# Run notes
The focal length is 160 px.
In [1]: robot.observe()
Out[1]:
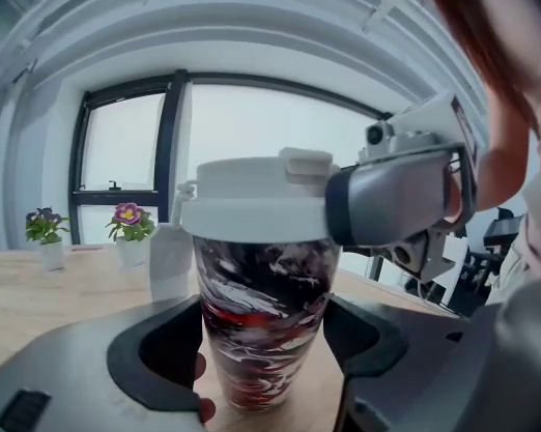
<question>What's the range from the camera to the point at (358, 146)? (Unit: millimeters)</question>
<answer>1123 mm</answer>
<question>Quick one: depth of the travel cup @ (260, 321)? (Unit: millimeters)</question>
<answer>68 mm</answer>
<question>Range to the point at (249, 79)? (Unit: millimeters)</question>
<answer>883 mm</answer>
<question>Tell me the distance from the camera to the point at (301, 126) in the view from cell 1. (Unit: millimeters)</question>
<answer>1026 mm</answer>
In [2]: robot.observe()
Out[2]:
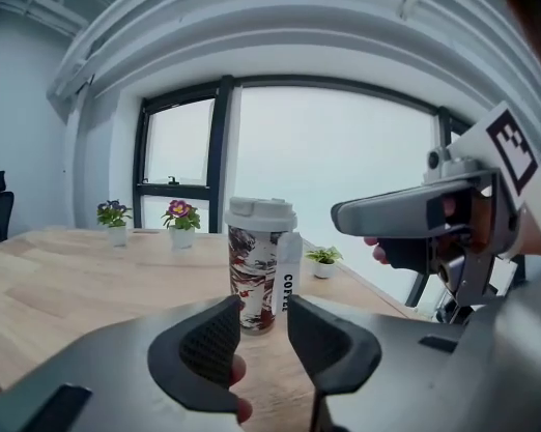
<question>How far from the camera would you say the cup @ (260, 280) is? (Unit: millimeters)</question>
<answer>161 mm</answer>
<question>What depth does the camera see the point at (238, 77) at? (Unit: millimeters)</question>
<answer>942 mm</answer>
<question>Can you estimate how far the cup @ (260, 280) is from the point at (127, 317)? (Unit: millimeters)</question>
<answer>222 mm</answer>
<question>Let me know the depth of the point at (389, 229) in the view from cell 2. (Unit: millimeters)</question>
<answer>94 mm</answer>
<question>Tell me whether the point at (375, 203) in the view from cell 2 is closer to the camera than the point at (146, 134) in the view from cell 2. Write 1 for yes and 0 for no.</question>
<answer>1</answer>
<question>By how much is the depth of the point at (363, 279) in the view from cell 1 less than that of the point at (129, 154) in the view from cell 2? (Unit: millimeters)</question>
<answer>715 mm</answer>
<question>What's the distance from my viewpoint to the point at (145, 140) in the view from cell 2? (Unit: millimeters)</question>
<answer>1154 mm</answer>
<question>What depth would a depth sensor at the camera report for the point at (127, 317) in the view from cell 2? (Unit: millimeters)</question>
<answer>157 mm</answer>
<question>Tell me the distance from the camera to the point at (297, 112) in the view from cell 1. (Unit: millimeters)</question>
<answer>1011 mm</answer>
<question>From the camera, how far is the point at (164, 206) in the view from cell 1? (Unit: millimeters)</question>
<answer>839 mm</answer>
